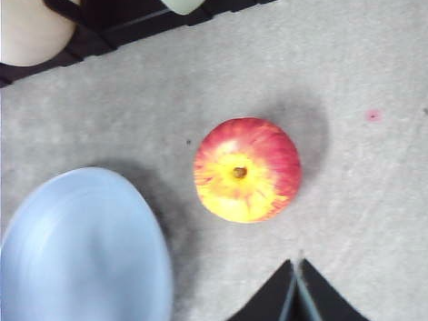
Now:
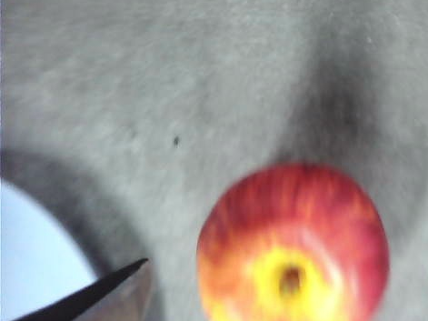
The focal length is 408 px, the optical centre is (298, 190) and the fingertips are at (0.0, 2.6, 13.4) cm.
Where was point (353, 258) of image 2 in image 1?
[267, 150]
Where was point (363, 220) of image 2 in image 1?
[269, 131]
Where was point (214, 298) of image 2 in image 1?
[200, 184]
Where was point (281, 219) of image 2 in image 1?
[227, 138]
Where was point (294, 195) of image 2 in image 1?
[232, 125]
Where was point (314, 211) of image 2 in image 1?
[242, 130]
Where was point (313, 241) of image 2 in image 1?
[244, 145]
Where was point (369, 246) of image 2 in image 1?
[275, 143]
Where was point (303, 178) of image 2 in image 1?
[237, 119]
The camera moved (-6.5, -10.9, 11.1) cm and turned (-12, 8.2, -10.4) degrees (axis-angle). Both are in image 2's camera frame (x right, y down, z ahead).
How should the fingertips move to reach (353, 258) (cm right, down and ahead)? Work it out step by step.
In image 1: (267, 150)
Lens distortion: small
Corrected for the turn = (267, 150) rotated by (12, -8.2, 10.4) degrees = (221, 48)
Disparity in y = 48 − 258 = -210 px
Pixels from centre = 48 − 190 = -142 px
Depth = (focal length × move down − pixels from centre × move ahead) / disparity = (408 × (-10.9) − (-142) × 11.1) / (-210) = (-4447.2 − (-1576.2)) / (-210) = -2871 / (-210) = 13.7 cm
Right of the camera = (x − centre x) × depth / focal length = (353 − 298) × 13.7 / 408 = 1.8 cm
Down from the camera = (y − centre y) × depth / focal length = (258 − 190) × 13.7 / 408 = 2.3 cm
Offset = (right, down, depth) − fingertips = (1.8, 2.3, 13.7) − (0.0, 2.6, 13.4) = (1.8, -0.3, 0.3) cm
Would closing now pinch that exact spot? yes
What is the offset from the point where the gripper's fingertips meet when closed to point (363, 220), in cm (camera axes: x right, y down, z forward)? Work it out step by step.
In image 1: (269, 131)
Lens distortion: small
Corrected for the turn = (269, 131) rotated by (12, -8.2, 10.4) degrees = (226, 28)
Disparity in y = 28 − 220 = -192 px
Pixels from centre = 28 − 190 = -162 px
Depth = (focal length × move down − pixels from centre × move ahead) / disparity = (408 × (-10.9) − (-162) × 11.1) / (-192) = (-4447.2 − (-1798.2)) / (-192) = -2649 / (-192) = 13.8 cm
Right of the camera = (x − centre x) × depth / focal length = (363 − 298) × 13.8 / 408 = 2.2 cm
Down from the camera = (y − centre y) × depth / focal length = (220 − 190) × 13.8 / 408 = 1.0 cm
Offset = (right, down, depth) − fingertips = (2.2, 1.0, 13.8) − (0.0, 2.6, 13.4) = (2.2, -1.6, 0.4) cm
Would closing now pinch that exact spot? maybe
